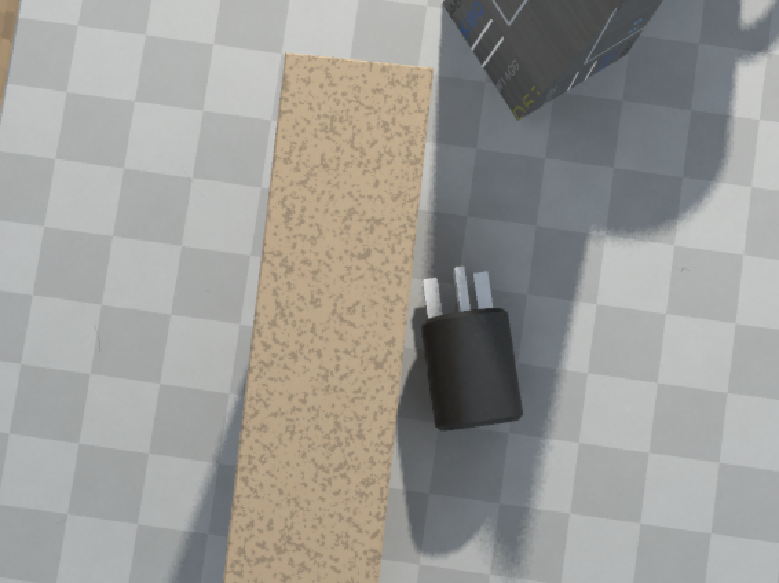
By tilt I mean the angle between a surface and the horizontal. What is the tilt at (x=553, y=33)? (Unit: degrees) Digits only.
69
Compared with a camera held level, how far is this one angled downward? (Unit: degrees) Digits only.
81
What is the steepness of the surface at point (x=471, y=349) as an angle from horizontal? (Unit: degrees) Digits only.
2
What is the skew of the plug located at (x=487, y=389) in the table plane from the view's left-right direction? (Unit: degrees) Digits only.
82
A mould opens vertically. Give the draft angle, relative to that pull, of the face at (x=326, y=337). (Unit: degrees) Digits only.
90
